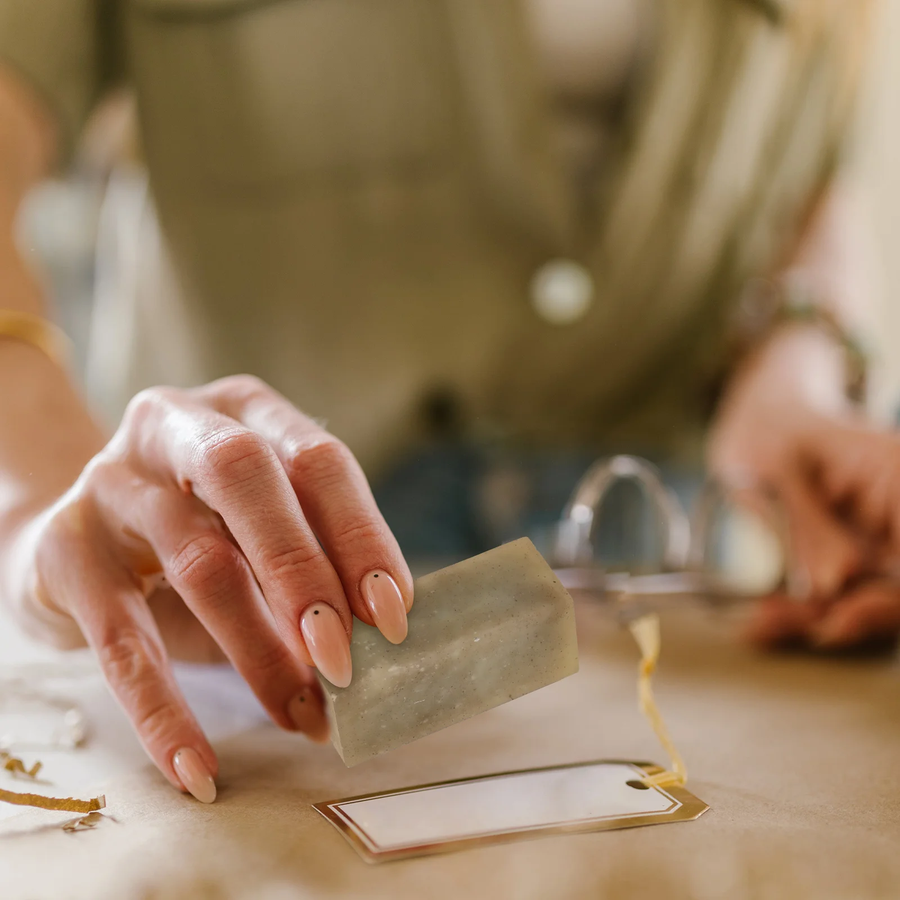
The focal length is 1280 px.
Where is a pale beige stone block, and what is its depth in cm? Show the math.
Location: (457, 652)
Endpoints: (332, 734), (561, 585)
Span in the image = √((561 − 332)² + (734 − 585)²) = 273 px
Actual span ≈ 5.4 cm
Distance = focal length × actual span ÷ span in the image = 1280 × 5.4 ÷ 273 = 25.3 cm
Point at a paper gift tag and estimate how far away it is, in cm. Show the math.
Location: (508, 809)
Endpoints: (325, 817), (706, 804)
Span in the image = √((706 − 325)² + (817 − 804)²) = 381 px
Actual span ≈ 7.5 cm
Distance = focal length × actual span ÷ span in the image = 1280 × 7.5 ÷ 381 = 25.2 cm
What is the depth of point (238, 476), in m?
0.250
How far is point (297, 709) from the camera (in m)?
0.287
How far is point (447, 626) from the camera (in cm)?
25.0
